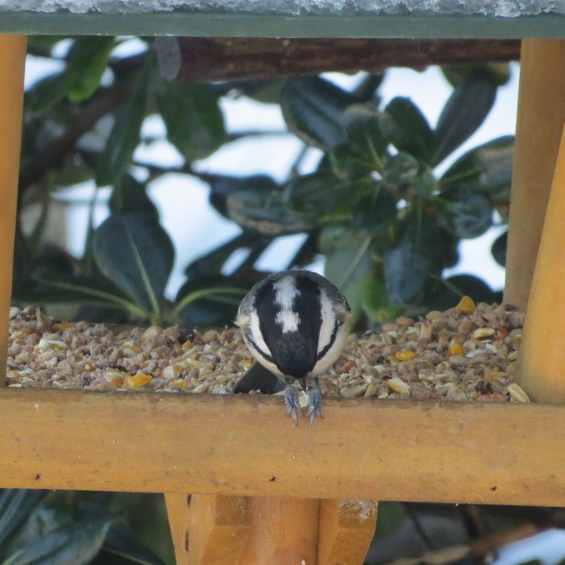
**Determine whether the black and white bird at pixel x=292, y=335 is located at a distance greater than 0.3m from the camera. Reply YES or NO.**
YES

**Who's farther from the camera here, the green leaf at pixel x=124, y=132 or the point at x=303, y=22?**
green leaf at pixel x=124, y=132

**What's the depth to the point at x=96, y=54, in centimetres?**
85.8

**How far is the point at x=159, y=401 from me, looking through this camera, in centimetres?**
60.2

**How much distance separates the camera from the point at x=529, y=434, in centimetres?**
59.2

